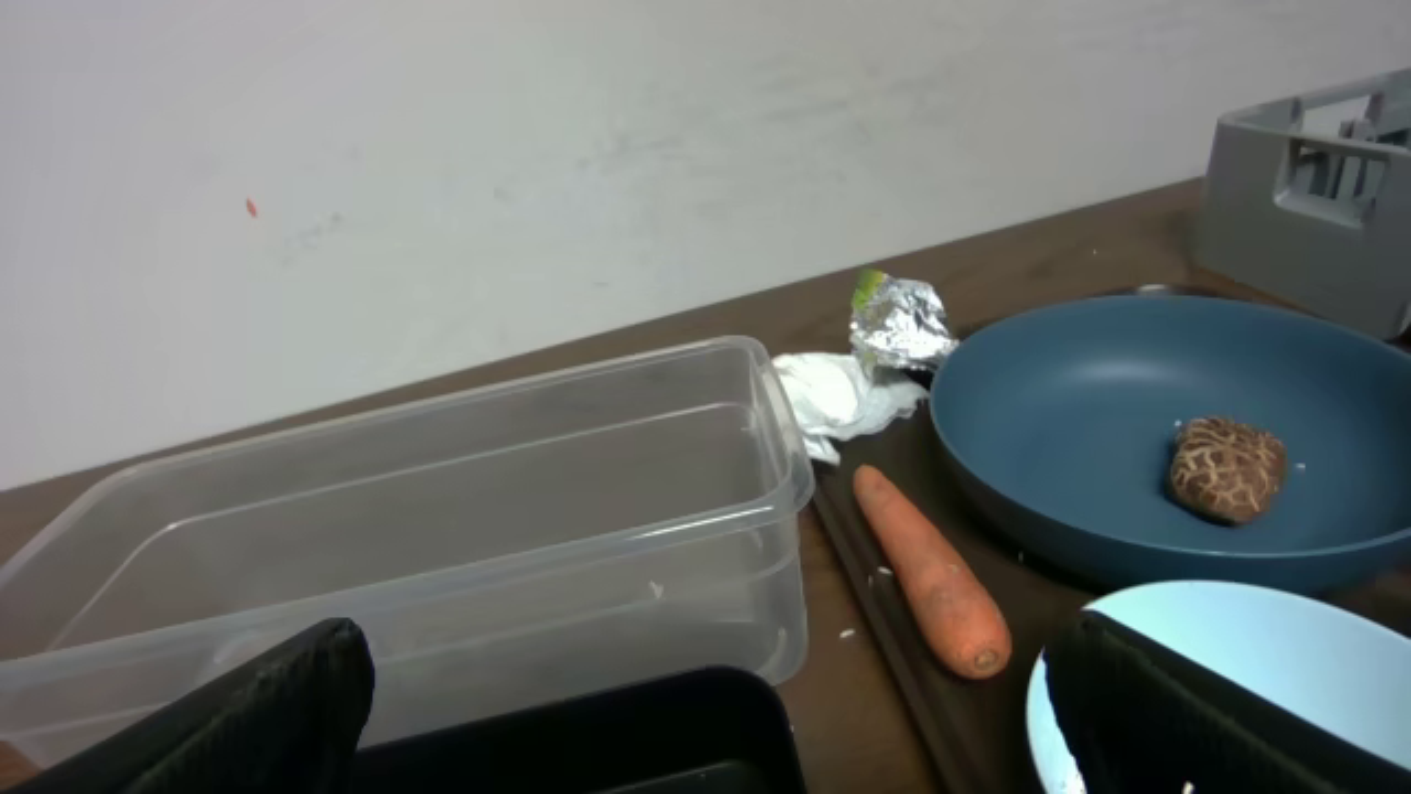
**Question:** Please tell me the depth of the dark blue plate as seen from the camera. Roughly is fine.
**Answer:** Close to 39 cm.

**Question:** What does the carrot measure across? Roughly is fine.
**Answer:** Best guess: 3 cm.

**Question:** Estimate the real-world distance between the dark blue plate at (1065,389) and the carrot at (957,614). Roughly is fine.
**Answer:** Around 19 cm.

